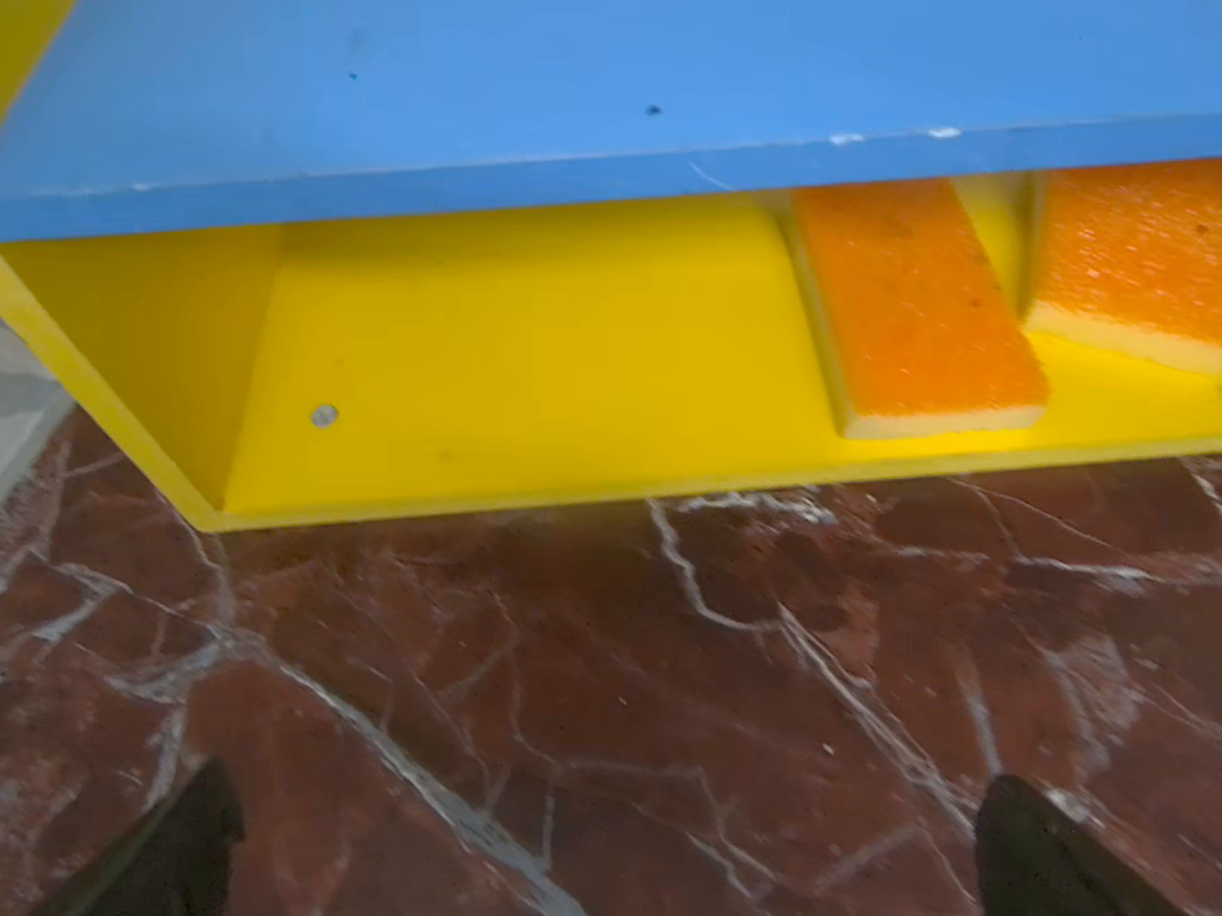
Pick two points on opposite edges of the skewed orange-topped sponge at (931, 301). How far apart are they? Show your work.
Actual size ≈ 7.2 cm
Edge pixels: (821, 334), (1000, 282)
Size in pixels = sqrt((1000 - 821)^2 + (334 - 282)^2) = 186 px
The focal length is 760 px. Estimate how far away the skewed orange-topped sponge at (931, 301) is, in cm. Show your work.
Distance = focal length * actual size / size in pixels = 760 * 7.2 / 186 = 29.4 cm
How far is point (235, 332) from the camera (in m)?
0.287
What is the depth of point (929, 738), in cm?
23.1
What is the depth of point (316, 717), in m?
0.239
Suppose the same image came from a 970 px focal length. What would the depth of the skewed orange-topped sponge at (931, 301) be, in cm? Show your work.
Distance = focal length * actual size / size in pixels = 970 * 7.2 / 186 = 37.5 cm
